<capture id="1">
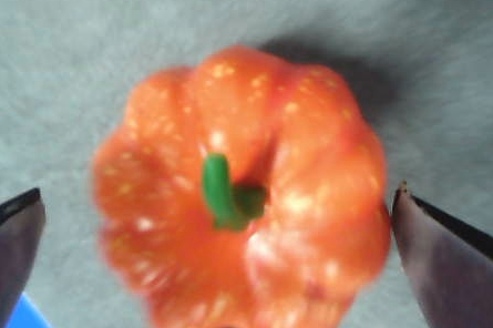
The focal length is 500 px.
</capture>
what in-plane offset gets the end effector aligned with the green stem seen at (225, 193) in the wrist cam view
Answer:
0.1 cm right and 1.6 cm up.
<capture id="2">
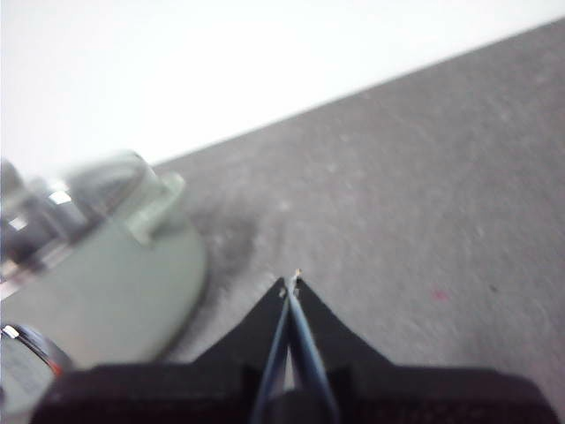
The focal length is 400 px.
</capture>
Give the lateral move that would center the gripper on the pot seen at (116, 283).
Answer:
13.3 cm left.
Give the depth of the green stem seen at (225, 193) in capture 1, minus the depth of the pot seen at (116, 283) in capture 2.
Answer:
-20.0 cm.
